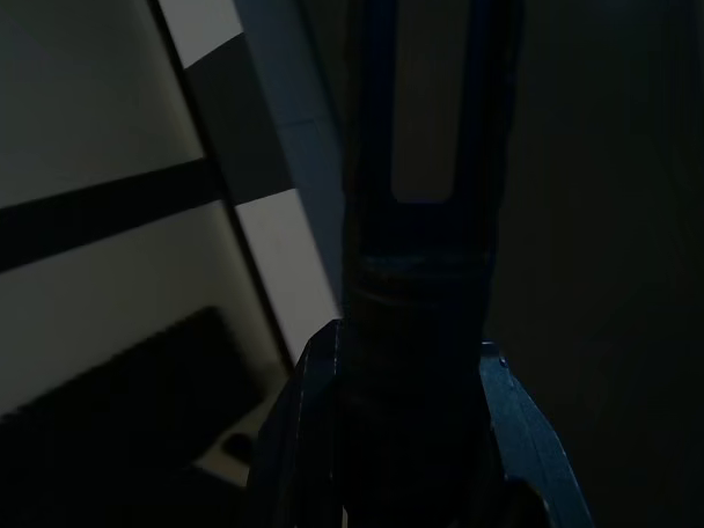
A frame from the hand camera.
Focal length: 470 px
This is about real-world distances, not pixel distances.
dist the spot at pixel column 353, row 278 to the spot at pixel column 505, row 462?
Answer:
34 mm
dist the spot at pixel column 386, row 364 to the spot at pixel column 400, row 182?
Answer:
25 mm
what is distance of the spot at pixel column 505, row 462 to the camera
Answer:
65 mm
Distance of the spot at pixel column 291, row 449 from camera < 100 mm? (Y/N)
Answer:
Y
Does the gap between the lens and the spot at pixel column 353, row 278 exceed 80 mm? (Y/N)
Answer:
N
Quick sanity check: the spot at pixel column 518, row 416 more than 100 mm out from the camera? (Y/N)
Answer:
N
